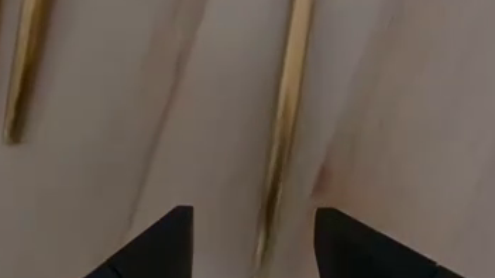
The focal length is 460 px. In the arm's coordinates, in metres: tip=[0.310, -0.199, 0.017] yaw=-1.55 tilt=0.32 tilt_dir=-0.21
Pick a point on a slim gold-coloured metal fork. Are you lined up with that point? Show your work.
Slim gold-coloured metal fork: pixel (279, 161)
Where the gripper would land: (249, 214)
Offset right in the picture ≈ 0.008 m
Offset up in the picture ≈ 0.015 m
Picture right, in the arm's axes = (cos(yaw), sin(yaw)) = (cos(-1.55), sin(-1.55)) = (0.021, -1.000)
Picture up, in the arm's axes = (-sin(yaw), cos(yaw)) = (1.000, 0.021)
Move = offset right * picture right + offset up * picture up = 0.008 * (0.021, -1.000) + 0.015 * (1.000, 0.021) = (0.015, -0.008) m
Goal = tip + move = (0.310, -0.199) + (0.015, -0.008) = (0.325, -0.207) m
Distance to move = sqrt(0.015^2 + (-0.008)^2) = 0.017 m
Lined up (within 0.02 m)? 0.017 < 0.02, so yes
